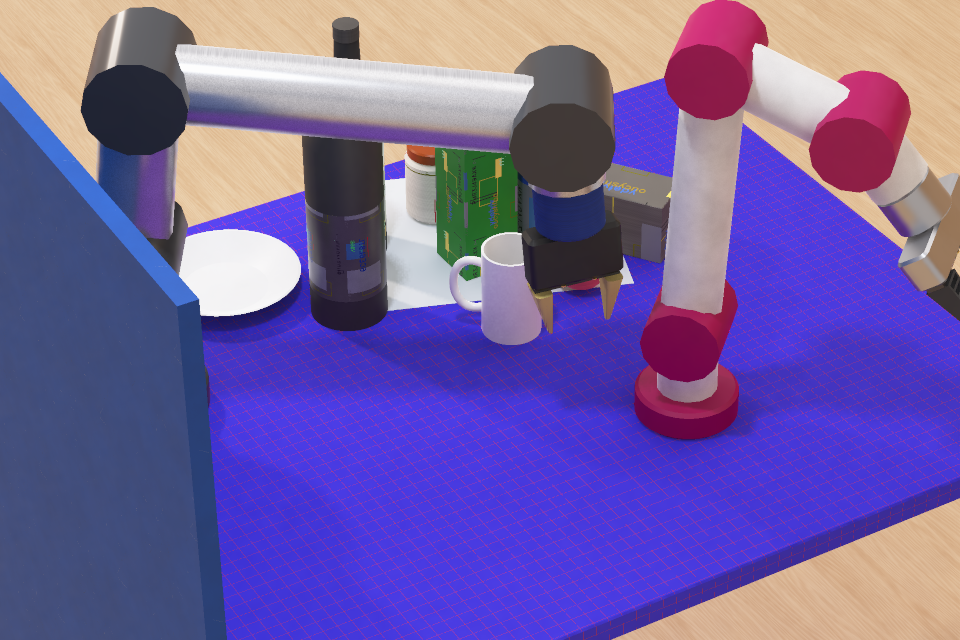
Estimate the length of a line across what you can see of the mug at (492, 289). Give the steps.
Physical size ≈ 11.5 cm
Edges: (482, 244), (505, 344)
Apparent size = √((505 - 482)² + (344 - 244)²) = 103 px
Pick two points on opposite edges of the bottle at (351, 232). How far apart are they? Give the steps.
Physical size ≈ 8.5 cm
Edges: (307, 234), (384, 231)
Apparent size = √((384 - 307)² + (234 - 231)²) = 77 px
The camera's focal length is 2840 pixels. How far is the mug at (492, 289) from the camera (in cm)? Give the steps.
Distance = focal length × physical size / apparent size = 2840 × 11.5 / 103 = 317.1 cm
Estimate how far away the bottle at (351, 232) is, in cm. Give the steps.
Distance = focal length × physical size / apparent size = 2840 × 8.5 / 77 = 313.5 cm
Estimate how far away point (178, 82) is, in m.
2.807
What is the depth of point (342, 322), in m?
3.203
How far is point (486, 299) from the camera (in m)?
3.167
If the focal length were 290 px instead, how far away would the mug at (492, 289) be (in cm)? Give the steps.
Distance = focal length × physical size / apparent size = 290 × 11.5 / 103 = 32.4 cm
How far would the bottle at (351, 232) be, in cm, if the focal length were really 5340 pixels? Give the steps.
Distance = focal length × physical size / apparent size = 5340 × 8.5 / 77 = 589.5 cm
